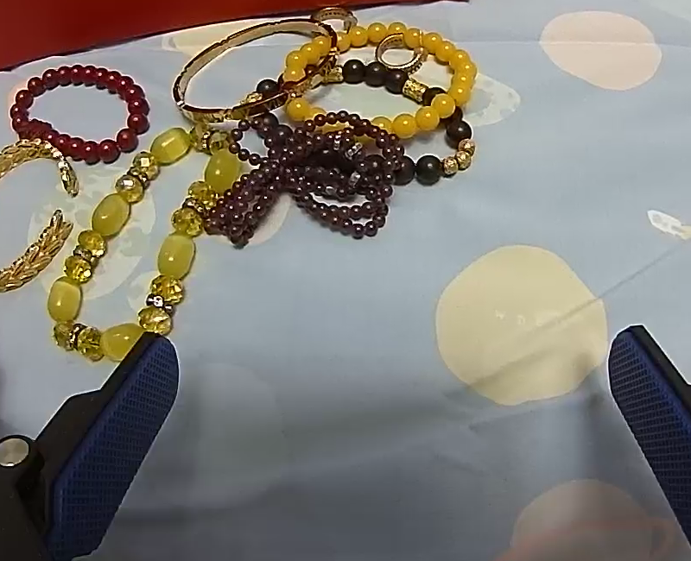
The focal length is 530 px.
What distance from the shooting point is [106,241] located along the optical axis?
0.522ft

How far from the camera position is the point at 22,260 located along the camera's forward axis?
153 millimetres

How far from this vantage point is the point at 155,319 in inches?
5.69

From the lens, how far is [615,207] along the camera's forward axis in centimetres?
14.5

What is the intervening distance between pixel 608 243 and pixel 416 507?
90mm

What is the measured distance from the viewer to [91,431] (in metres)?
0.083

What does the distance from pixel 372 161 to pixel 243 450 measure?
88mm

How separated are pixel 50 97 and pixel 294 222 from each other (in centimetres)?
13.1

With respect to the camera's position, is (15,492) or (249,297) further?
(249,297)

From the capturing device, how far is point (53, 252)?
0.160m

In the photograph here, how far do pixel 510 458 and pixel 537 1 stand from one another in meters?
0.175

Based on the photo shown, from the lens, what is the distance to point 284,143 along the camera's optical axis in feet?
0.516

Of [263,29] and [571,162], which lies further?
[263,29]

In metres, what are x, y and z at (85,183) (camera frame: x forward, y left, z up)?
(0.171, 0.092, 0.031)

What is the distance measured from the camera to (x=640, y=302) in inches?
5.22

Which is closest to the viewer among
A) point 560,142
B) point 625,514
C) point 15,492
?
point 15,492

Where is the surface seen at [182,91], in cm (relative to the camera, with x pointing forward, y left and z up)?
(18.2, 6.1, 6.7)

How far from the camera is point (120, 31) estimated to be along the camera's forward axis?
194 millimetres

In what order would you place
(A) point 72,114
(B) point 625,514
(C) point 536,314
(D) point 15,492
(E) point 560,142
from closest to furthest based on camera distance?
(D) point 15,492
(B) point 625,514
(C) point 536,314
(E) point 560,142
(A) point 72,114

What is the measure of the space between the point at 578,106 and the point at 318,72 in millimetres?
89

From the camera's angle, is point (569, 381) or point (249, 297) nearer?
point (569, 381)

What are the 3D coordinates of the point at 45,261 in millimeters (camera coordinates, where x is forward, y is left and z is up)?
(158, 100, 3)
